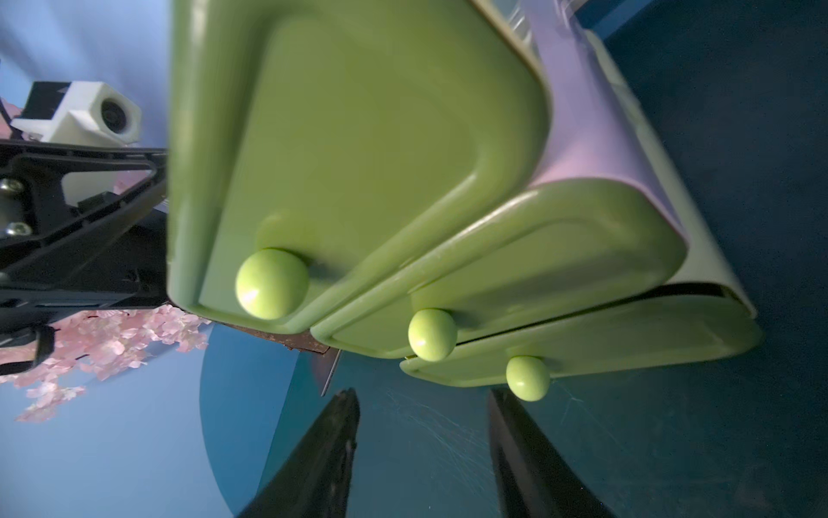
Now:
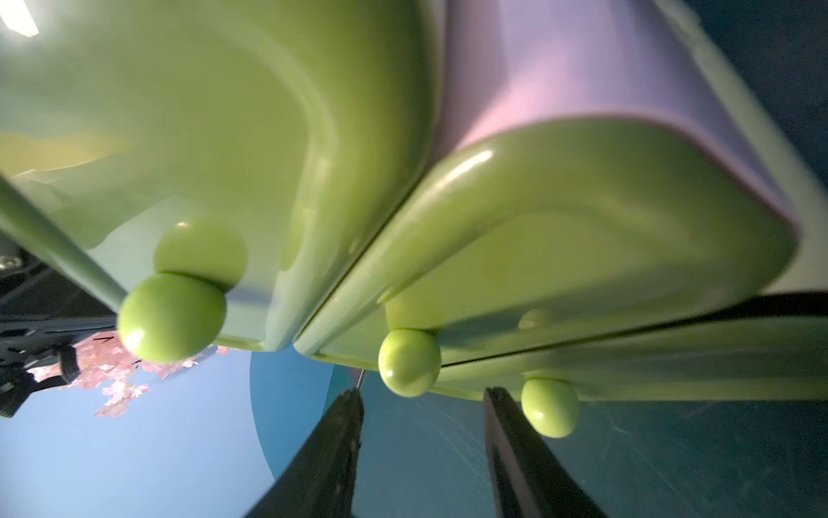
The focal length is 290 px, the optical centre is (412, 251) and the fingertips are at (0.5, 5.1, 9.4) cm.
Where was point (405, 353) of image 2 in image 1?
[435, 327]
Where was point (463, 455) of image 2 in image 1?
[441, 437]
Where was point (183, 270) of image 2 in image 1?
[289, 247]
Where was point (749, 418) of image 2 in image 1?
[659, 379]
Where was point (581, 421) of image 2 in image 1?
[547, 396]
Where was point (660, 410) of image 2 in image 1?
[603, 381]
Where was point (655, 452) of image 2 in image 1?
[599, 411]
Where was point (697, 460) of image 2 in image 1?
[627, 413]
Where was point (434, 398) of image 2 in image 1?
[412, 391]
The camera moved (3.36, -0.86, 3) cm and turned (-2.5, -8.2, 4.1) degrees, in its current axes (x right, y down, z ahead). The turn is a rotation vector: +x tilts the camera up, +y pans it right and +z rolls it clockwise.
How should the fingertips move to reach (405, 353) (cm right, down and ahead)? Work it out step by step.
In image 1: (435, 327)
Lens distortion: small
Corrected for the turn = (435, 327) rotated by (2.5, 8.2, -4.1) degrees = (482, 312)
Disparity in x = 482 - 405 = 77 px
Pixels from centre = 482 - 412 = 70 px
Depth = (focal length · move right - pixels from centre · move ahead) / disparity = (290 · 3.36 - 70 · 3) / 77 = (974.4 - 210) / 77 = 764.4 / 77 = 9.9 cm
Right of the camera ≈ -0.2 cm
Down from the camera ≈ 3.3 cm
From the fingertips = (right, down, depth) - fingertips = (-0.2, 3.3, 9.9) - (0.5, 5.1, 9.4) = (-0.7, -1.8, 0.5) cm
Would closing now pinch that exact spot? maybe
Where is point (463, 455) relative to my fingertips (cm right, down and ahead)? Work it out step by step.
In image 1: (441, 437)
Lens distortion: small
Corrected for the turn = (441, 437) rotated by (2.5, 8.2, -4.1) degrees = (495, 420)
Disparity in y = 420 - 455 = -35 px
Pixels from centre = 420 - 251 = 169 px
Depth = (focal length · move down - pixels from centre · move ahead) / disparity = (290 · (-0.86) - 169 · 3) / (-35) = (-249.4 - 507) / (-35) = -756.4 / (-35) = 21.6 cm
Right of the camera ≈ 3.8 cm
Down from the camera ≈ 14.2 cm
From the fingertips = (right, down, depth) - fingertips = (3.8, 14.2, 21.6) - (0.5, 5.1, 9.4) = (3.3, 9.1, 12.2) cm
Would closing now pinch that exact spot? no
